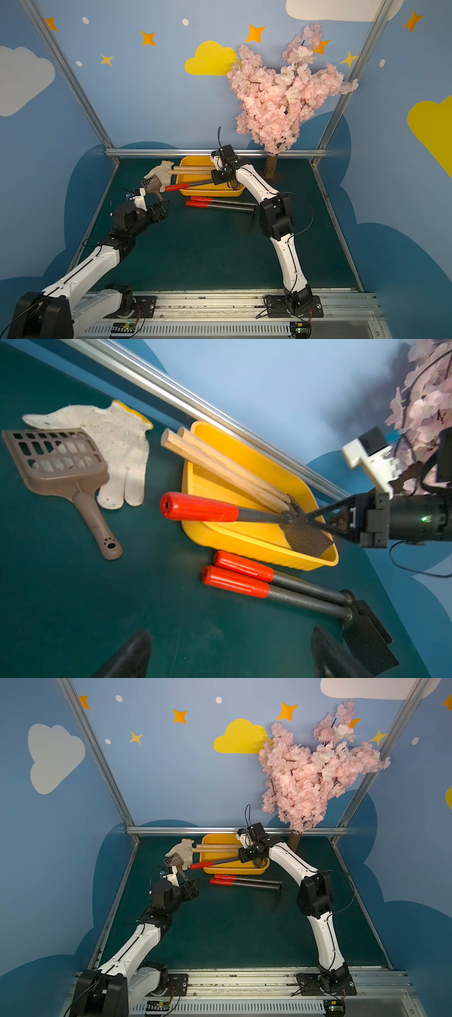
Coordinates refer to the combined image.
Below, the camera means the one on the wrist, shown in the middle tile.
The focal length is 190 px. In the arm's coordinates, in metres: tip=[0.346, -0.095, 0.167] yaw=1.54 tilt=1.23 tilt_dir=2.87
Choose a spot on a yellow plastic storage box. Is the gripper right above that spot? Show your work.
Yellow plastic storage box: pixel (256, 550)
Going straight down, the gripper lands at: (148, 661)
Error right in the picture ≈ 0.127 m
Error up in the picture ≈ 0.144 m
Picture right, in the arm's axes = (cos(yaw), sin(yaw)) = (cos(1.54), sin(1.54)) = (0.031, 1.000)
Picture up, in the arm's axes = (-sin(yaw), cos(yaw)) = (-1.000, 0.031)
Move = error right * picture right + error up * picture up = 0.127 * (0.031, 1.000) + 0.144 * (-1.000, 0.031) = (-0.140, 0.131) m
New position = tip + move = (0.346, -0.095) + (-0.140, 0.131) = (0.206, 0.036) m
Length of the move = sqrt((-0.140)^2 + 0.131^2) = 0.192 m
Lined up (within 0.02 m)? 0.192 >= 0.02, so no
